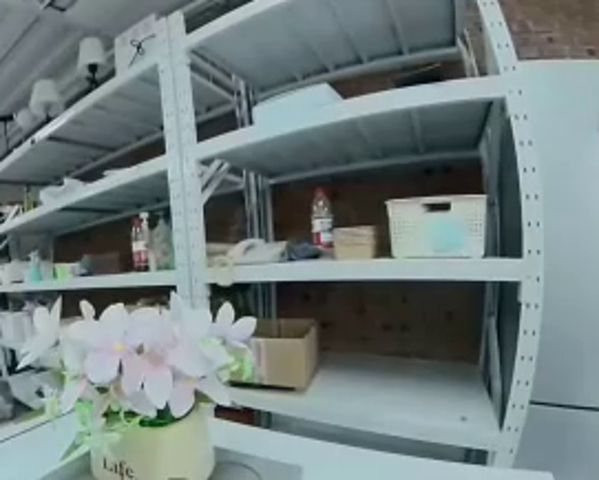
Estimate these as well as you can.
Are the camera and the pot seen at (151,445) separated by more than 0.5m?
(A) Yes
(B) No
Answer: B
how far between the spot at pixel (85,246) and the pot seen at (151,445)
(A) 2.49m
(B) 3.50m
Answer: A
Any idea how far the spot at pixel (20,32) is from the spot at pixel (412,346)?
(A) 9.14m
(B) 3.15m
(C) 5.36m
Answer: B
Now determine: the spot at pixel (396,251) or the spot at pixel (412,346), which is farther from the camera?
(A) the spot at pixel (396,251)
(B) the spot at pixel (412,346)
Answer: B
